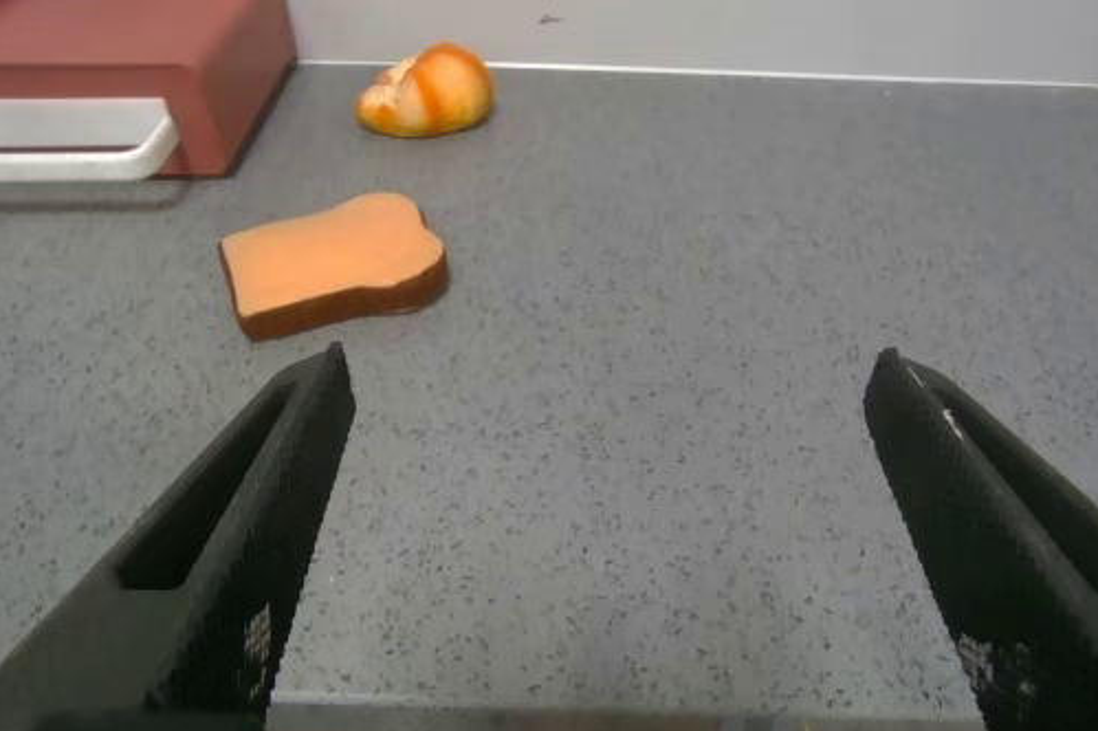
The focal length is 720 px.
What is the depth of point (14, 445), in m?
0.329
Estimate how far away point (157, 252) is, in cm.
43.6
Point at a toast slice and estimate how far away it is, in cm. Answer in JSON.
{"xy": [346, 263], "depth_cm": 39.2}
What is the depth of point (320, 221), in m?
0.420
